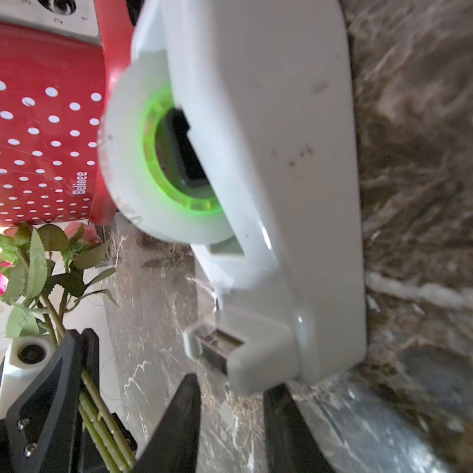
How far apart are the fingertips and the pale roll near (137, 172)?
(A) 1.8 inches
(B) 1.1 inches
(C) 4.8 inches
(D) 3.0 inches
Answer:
(D)
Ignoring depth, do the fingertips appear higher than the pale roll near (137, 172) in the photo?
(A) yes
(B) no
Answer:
(B)
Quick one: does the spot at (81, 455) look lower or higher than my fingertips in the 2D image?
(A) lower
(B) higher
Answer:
(A)
